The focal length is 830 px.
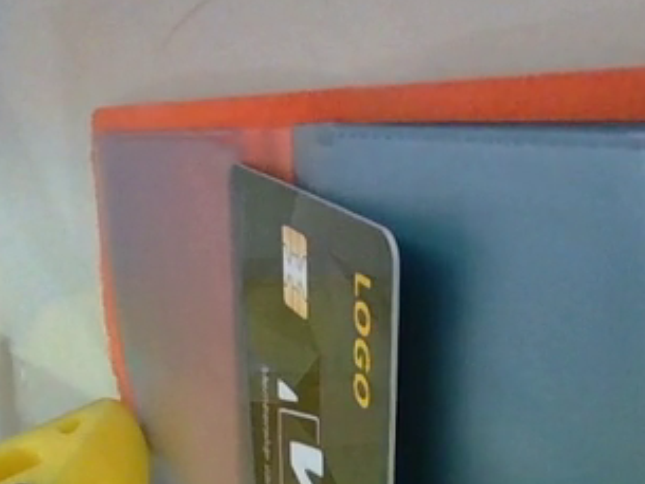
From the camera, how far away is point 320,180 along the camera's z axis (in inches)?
4.57

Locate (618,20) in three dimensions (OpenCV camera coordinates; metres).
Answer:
(0.030, -0.023, 0.083)

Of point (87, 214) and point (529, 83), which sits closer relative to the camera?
point (529, 83)

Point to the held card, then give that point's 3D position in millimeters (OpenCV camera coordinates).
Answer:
[316, 364], at (-1, 17, 114)

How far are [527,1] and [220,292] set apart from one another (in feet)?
0.241

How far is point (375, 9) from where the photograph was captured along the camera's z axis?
0.109 m

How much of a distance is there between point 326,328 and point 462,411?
22 mm

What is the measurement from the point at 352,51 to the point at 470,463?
57 millimetres

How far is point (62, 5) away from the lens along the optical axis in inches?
7.16

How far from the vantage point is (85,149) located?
0.599 ft

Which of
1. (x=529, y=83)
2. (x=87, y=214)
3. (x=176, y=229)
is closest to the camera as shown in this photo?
(x=529, y=83)

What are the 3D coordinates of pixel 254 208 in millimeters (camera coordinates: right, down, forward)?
(-10, -5, 127)

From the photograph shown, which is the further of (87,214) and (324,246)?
(87,214)

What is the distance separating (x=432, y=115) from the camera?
4.02 inches

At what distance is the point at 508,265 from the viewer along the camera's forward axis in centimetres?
8.8

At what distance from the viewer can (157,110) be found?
6.12 inches

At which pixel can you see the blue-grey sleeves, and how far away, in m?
(548, 385), 0.086 m

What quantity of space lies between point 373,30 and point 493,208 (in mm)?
34

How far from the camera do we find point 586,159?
79 millimetres
